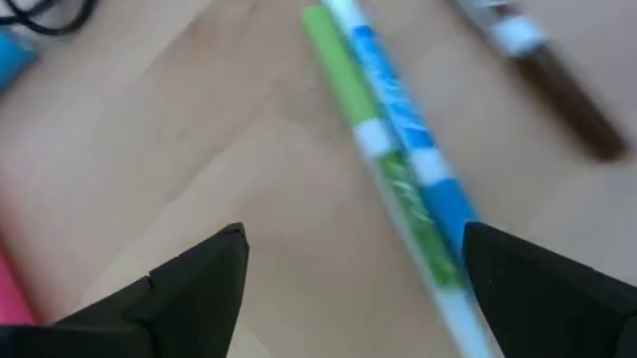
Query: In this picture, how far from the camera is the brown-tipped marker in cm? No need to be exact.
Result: 13
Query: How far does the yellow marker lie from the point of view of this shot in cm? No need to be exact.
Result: Not in frame
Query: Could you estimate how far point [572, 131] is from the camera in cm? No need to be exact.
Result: 13
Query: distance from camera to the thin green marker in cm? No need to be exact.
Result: 13
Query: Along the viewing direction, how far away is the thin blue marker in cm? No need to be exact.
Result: 13
